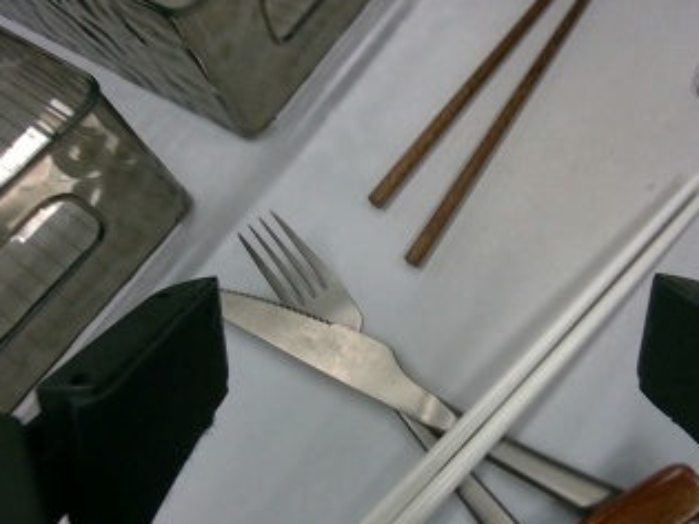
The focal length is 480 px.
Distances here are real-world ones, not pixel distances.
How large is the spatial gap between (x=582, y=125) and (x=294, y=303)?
15.6cm

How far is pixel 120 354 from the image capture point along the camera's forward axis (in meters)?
0.069

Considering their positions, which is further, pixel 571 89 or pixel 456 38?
pixel 456 38

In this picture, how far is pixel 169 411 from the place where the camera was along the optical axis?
75 millimetres

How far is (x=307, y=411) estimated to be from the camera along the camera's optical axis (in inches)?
7.57

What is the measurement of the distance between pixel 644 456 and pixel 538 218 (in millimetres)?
101

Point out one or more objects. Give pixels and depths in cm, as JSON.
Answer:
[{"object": "knife", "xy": [336, 351], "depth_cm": 19.1}]

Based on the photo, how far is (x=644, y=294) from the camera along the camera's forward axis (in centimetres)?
18.5

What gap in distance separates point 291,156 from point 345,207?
4.0cm

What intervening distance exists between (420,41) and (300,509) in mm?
227

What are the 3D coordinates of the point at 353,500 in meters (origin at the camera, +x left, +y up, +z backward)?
(-0.002, -0.088, -0.177)

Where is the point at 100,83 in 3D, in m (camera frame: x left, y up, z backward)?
(0.135, 0.098, -0.275)

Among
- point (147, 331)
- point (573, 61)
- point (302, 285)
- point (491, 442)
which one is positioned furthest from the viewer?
point (573, 61)

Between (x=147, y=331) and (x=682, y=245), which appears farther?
(x=682, y=245)

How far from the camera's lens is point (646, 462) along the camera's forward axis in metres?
0.164

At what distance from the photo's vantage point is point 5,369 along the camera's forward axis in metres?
0.194

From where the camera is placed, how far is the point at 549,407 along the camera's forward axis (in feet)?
0.580

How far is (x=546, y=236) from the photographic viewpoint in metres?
0.201
